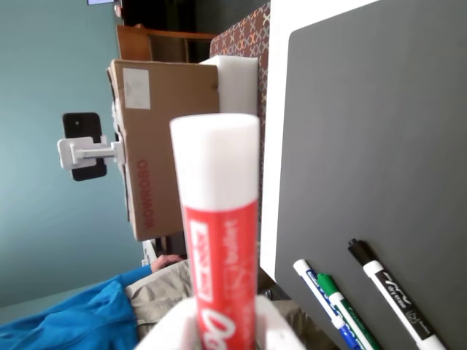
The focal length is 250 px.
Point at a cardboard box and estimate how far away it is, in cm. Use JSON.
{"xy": [155, 92], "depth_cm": 61.8}
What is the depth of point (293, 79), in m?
0.368
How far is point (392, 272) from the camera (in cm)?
26.2
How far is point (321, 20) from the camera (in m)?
0.305
